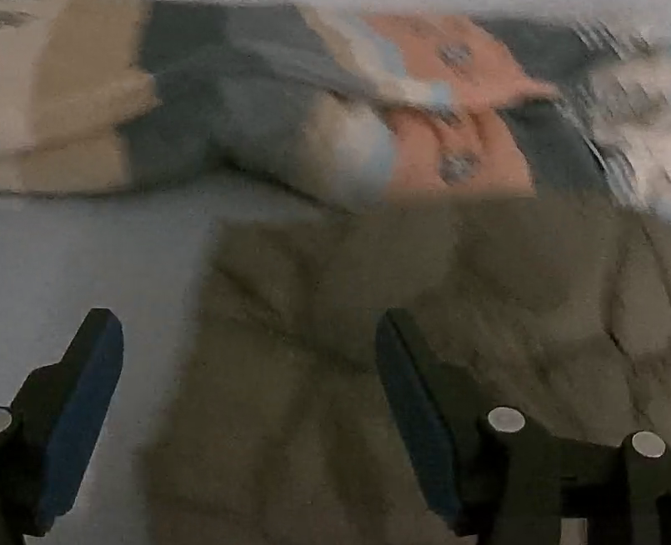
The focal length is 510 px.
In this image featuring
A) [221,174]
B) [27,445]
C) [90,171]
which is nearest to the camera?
[27,445]

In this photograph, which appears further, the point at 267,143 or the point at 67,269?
the point at 267,143

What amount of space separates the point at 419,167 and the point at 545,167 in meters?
0.160

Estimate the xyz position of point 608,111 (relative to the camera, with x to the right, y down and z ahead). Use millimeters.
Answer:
(392, -204, 624)

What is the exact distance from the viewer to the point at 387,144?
1.668 feet

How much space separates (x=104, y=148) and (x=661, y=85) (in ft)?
2.433

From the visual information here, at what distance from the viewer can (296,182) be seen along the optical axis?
0.527m

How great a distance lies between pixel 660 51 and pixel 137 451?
32.47 inches

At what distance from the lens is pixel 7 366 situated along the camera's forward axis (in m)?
0.334

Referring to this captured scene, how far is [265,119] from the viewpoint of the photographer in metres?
0.479

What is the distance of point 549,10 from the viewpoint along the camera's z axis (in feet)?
2.953

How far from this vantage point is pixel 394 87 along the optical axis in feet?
1.756

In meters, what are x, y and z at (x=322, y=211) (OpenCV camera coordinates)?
(-0.013, -0.065, 0.540)

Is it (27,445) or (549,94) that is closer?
(27,445)

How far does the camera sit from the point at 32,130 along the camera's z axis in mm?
420

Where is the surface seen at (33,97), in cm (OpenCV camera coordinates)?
(-30.3, -17.0, 43.0)

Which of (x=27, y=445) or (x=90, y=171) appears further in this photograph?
(x=90, y=171)

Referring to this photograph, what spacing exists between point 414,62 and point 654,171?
1.169 feet

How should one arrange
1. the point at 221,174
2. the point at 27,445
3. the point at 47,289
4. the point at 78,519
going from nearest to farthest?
the point at 27,445
the point at 78,519
the point at 47,289
the point at 221,174

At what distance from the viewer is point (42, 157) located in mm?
433

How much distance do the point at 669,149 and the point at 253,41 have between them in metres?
0.567

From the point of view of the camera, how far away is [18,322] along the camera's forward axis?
36.2 cm

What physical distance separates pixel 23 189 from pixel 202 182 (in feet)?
0.641
